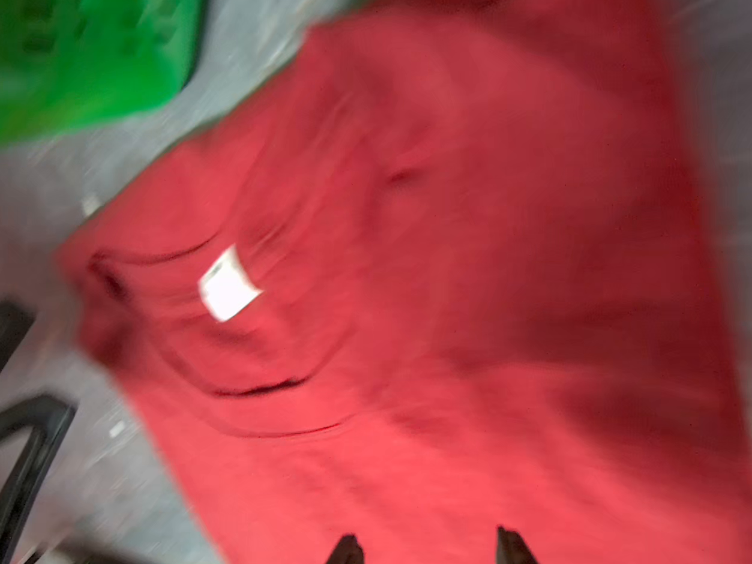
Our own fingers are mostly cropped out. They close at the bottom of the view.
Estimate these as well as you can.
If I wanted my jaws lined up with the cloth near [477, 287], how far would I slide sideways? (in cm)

1.5 cm to the right

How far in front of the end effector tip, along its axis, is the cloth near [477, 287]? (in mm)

around 53 mm

